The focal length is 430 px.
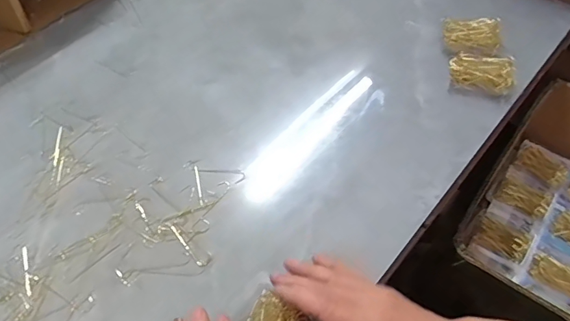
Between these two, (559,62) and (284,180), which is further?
(559,62)

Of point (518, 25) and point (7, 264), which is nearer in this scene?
point (7, 264)

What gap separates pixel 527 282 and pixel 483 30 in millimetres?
343

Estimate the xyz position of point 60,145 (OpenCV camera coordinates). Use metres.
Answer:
(-0.254, -0.017, 0.501)

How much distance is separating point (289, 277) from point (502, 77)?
13.61 inches

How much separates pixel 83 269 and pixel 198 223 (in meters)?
0.112

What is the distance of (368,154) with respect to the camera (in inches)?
18.49

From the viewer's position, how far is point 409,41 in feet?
1.799

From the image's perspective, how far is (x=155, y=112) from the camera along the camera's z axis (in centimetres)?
51.7

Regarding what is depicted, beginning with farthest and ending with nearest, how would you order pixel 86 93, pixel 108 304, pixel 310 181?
pixel 86 93 > pixel 310 181 > pixel 108 304

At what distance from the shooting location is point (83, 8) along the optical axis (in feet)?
2.099

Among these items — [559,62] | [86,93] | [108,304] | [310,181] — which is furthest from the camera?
[559,62]

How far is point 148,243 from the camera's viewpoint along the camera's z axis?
42.4 cm

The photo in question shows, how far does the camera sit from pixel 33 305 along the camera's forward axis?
40.0cm

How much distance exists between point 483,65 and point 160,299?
1.425 feet

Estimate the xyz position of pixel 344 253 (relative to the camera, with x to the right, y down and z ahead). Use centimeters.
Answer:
(5.6, 8.6, 39.5)

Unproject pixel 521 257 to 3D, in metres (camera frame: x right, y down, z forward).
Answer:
(0.330, 0.135, 0.581)

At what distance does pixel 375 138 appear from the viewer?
1.586 ft

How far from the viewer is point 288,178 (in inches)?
18.10

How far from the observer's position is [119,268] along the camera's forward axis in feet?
1.348

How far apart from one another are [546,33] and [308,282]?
47.8 centimetres

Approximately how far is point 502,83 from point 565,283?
291mm

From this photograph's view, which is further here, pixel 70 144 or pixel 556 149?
pixel 556 149
